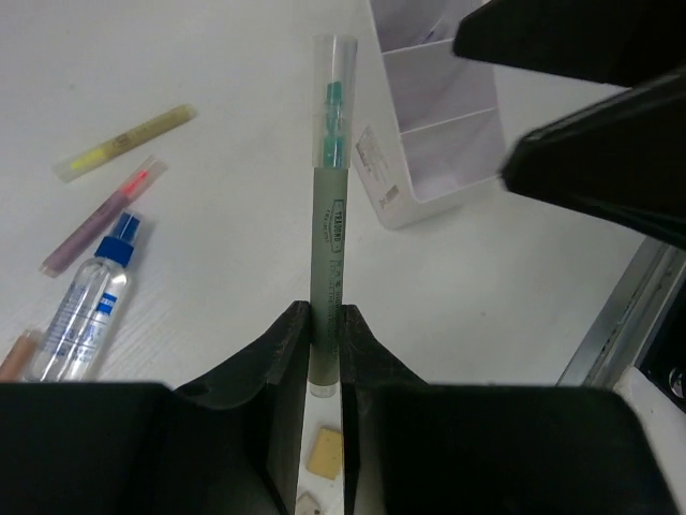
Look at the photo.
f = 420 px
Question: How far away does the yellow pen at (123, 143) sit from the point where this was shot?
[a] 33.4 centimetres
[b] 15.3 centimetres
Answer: [a] 33.4 centimetres

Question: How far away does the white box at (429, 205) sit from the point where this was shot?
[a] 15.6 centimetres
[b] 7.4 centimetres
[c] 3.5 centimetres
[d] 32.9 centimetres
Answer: [d] 32.9 centimetres

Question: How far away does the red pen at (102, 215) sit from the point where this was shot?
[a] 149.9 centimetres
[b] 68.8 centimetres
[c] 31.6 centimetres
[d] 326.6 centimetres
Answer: [c] 31.6 centimetres

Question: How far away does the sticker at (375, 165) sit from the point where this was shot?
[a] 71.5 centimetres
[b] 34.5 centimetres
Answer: [b] 34.5 centimetres

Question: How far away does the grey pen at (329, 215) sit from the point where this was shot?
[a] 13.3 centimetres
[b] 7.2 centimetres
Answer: [a] 13.3 centimetres

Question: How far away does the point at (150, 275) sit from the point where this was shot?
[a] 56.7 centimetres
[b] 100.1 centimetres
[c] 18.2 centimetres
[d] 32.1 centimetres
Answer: [d] 32.1 centimetres

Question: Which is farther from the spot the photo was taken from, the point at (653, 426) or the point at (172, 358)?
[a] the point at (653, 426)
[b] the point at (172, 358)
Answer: [a] the point at (653, 426)

